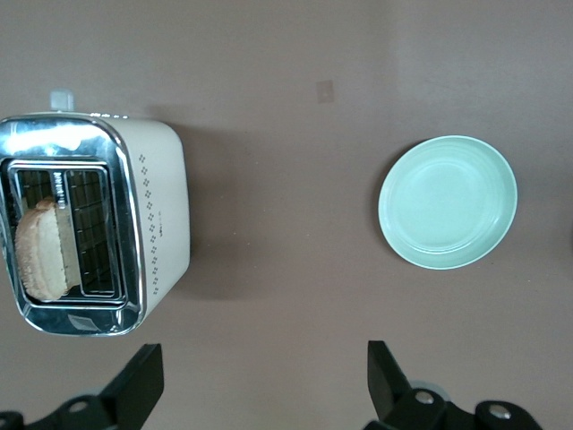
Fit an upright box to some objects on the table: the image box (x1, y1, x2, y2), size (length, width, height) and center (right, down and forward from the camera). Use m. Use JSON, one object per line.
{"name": "mint green plate", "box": [379, 135, 517, 270], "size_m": [0.195, 0.194, 0.017], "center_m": [0.236, -0.016, 0.514]}

